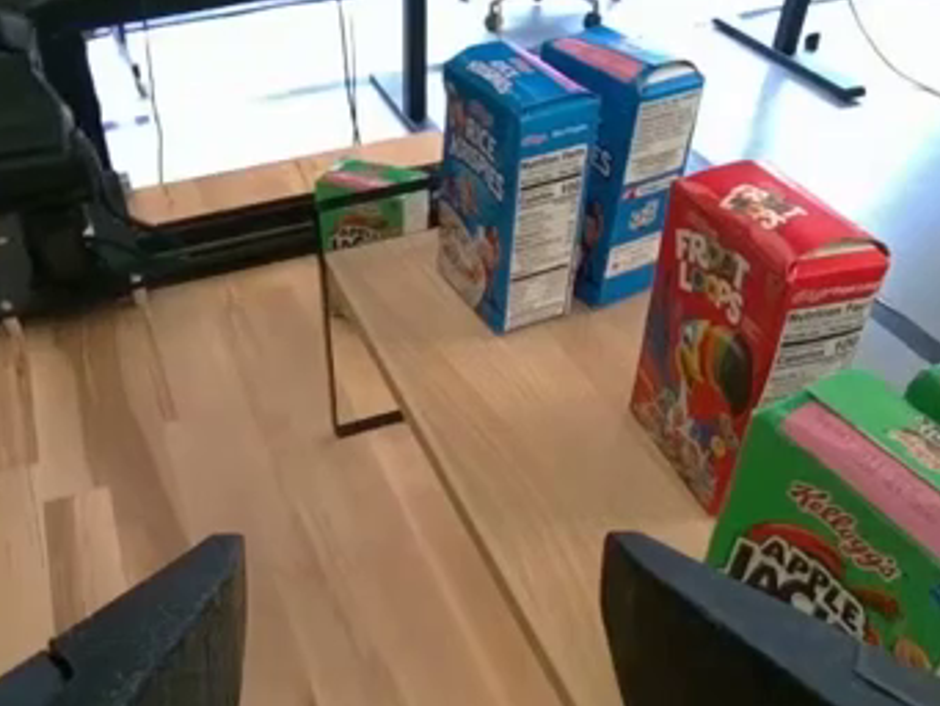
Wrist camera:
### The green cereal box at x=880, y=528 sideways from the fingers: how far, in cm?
Right: 12.0 cm

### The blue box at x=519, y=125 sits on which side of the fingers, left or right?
Right

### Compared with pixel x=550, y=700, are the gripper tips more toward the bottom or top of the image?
Top

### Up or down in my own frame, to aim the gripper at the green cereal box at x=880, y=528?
Down

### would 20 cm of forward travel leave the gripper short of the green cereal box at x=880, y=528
No

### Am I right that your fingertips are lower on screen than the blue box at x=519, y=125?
Yes

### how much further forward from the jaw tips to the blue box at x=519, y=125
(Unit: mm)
About 313 mm

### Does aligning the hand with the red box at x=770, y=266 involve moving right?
Yes

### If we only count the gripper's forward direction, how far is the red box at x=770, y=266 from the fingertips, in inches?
About 8.1 in

